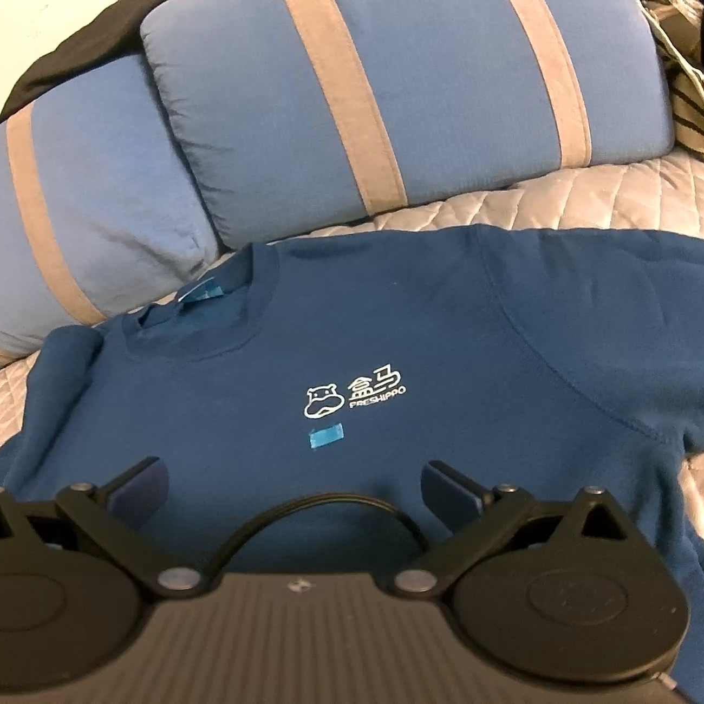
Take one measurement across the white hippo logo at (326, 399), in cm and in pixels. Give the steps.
Actual span ≈ 2.2 cm
Edge pixels: (306, 405), (342, 396)
Apparent span = sqrt((342 - 306)^2 + (405 - 396)^2) = 37 px
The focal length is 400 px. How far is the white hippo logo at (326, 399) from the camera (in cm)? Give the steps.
Depth = focal length * actual span / apparent span = 400 * 2.2 / 37 = 23.8 cm
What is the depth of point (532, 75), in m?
0.252
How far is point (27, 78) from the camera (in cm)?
32.2
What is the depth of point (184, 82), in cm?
31.0
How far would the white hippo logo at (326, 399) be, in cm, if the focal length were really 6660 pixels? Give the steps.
Depth = focal length * actual span / apparent span = 6660 * 2.2 / 37 = 396.0 cm
